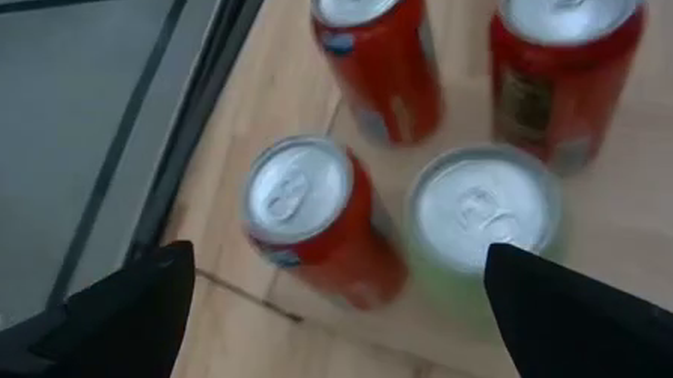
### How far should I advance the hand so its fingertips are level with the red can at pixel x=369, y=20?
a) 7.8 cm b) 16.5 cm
b

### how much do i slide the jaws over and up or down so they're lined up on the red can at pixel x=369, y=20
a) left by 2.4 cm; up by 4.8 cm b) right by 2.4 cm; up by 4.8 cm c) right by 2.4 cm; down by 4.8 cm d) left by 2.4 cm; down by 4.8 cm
b

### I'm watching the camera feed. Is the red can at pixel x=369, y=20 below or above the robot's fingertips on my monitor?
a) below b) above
b

